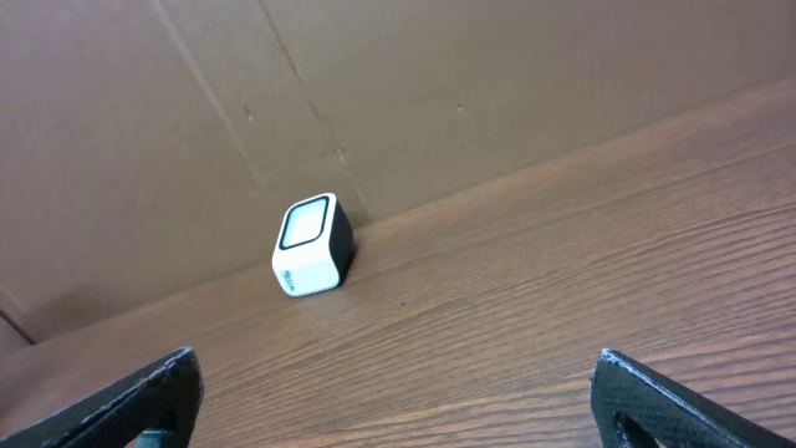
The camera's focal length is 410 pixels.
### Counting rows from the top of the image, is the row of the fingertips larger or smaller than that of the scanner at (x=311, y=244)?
The row number is larger for the fingertips.

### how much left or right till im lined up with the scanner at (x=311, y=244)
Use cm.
10.9 cm to the left.

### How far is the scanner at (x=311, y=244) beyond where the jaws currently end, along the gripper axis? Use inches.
That'd be 15.3 in.

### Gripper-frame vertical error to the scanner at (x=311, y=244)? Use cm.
Move the gripper 17.1 cm down.

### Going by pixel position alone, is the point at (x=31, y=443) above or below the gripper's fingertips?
In the photo, the point at (x=31, y=443) is below the gripper's fingertips.

